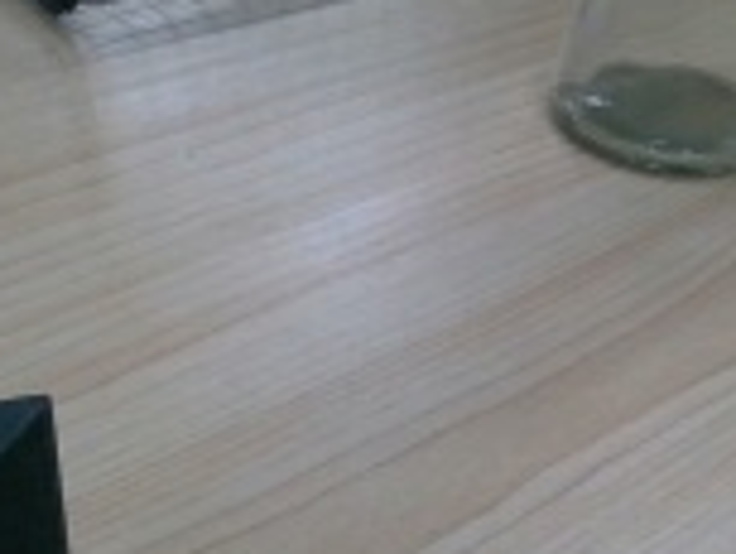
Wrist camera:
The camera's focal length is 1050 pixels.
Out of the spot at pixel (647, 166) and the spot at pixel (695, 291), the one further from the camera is the spot at pixel (647, 166).
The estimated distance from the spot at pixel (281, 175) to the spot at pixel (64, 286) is 61 mm.
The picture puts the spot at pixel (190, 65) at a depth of 299 mm.
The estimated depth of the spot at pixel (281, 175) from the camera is 254 mm.
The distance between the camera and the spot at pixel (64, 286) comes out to 218 mm.
